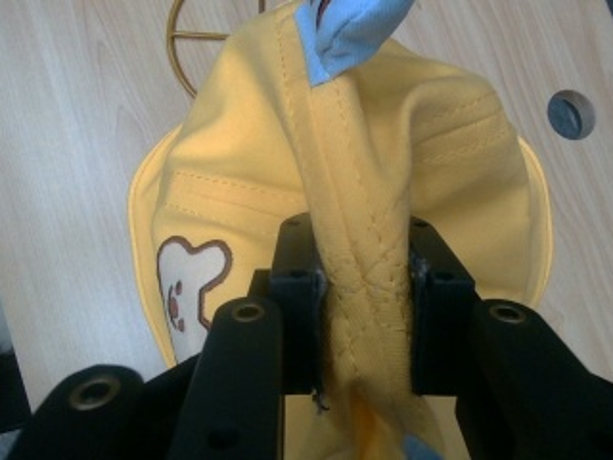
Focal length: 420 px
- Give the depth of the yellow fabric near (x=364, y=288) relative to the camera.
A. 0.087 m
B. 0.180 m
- A.
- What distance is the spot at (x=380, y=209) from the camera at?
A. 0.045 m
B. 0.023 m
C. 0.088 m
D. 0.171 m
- C.
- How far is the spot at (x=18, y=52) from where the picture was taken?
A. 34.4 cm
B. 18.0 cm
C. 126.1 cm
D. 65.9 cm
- A.
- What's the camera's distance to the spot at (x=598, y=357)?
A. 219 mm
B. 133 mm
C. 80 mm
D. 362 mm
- D.
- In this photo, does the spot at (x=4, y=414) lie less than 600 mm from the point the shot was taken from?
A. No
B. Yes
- B.
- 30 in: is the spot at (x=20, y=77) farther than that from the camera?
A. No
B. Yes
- A.
